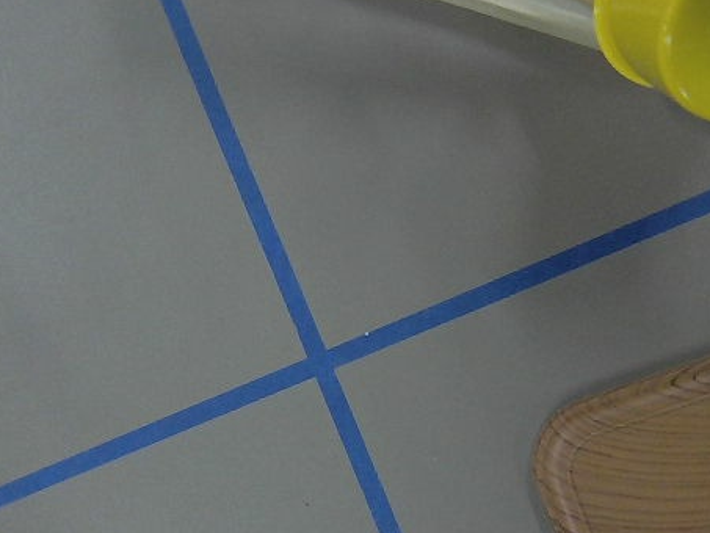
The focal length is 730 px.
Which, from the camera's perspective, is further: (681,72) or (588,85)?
(588,85)

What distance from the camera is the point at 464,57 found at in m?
0.35

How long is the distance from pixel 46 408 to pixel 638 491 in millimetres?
289

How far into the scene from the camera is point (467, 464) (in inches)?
13.70

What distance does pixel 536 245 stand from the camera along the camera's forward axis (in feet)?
1.14

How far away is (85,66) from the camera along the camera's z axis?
1.196 feet

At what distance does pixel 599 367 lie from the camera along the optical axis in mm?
343

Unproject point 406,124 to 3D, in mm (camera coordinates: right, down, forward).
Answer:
(25, -68, 351)

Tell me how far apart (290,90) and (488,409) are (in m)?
0.18

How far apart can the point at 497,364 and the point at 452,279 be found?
0.05 meters

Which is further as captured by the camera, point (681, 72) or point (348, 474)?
point (348, 474)

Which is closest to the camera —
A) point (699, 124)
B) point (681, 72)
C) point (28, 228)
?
point (681, 72)

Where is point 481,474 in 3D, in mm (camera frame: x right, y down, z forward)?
(61, 100, 347)

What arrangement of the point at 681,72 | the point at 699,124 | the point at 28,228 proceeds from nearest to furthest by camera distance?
the point at 681,72
the point at 699,124
the point at 28,228

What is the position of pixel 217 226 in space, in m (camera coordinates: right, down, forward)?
(-0.068, -0.020, 0.359)

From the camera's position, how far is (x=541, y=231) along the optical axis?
0.35 metres

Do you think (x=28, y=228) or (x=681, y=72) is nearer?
(x=681, y=72)

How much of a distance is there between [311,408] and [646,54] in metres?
0.21

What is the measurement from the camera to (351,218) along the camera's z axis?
0.35 m

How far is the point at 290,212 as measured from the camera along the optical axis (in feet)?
1.17

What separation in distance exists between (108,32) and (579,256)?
25.5 cm

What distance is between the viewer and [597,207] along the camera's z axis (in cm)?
34.4

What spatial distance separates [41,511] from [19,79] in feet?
0.72
